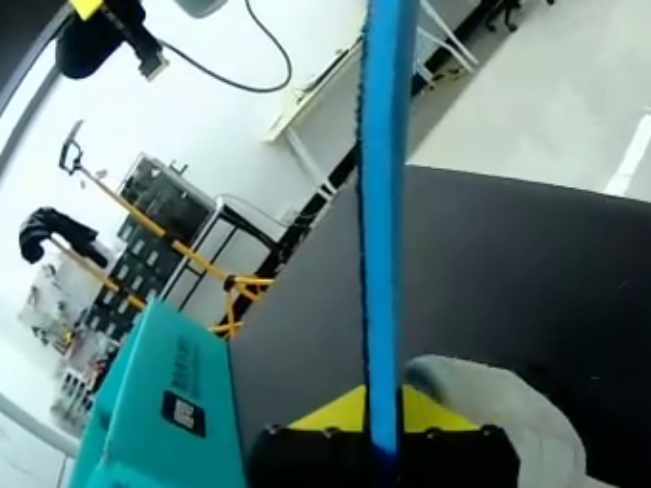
**Question:** In three-dimensional space, how far apart are the spot at (494, 123) and the insole at (381, 178) in feet?
**Answer:** 7.2 feet

**Question:** How far back is the spot at (190, 173) relative to the spot at (494, 123), as seen by the camera in feet?
**Answer:** 3.0 feet

**Question:** How much farther off is the spot at (102, 289) than the spot at (205, 2) in feet?
**Answer:** 6.6 feet

**Question:** If I'm looking through this camera, how far away is the spot at (106, 219) in feet?
**Answer:** 9.2 feet

**Question:** How far into the scene is the spot at (500, 69), counting from the camera in feet?
**Answer:** 7.5 feet

**Question:** does the camera sit more than 10 feet from the spot at (67, 245)
Yes or no?
**Answer:** No

